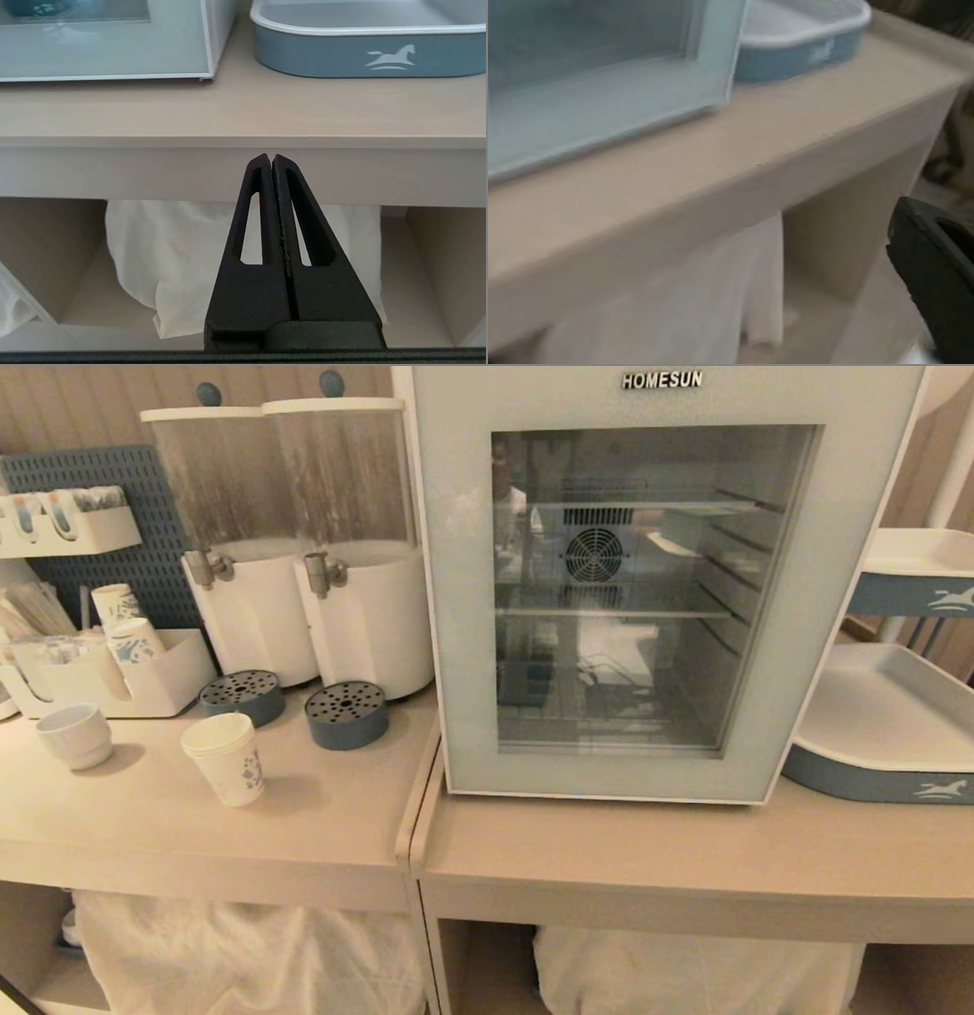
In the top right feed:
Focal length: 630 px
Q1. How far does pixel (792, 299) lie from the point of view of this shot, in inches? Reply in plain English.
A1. I'd estimate 49.5 in.

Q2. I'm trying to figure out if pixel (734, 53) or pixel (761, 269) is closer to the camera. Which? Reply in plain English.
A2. pixel (734, 53)

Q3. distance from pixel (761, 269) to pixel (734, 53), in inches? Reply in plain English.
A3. roughly 17.6 in

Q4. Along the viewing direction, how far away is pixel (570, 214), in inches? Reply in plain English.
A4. Maybe 21.6 in.

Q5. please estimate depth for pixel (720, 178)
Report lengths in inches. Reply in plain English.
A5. Roughly 25.6 in from the viewpoint.

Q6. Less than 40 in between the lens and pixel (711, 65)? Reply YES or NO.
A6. YES

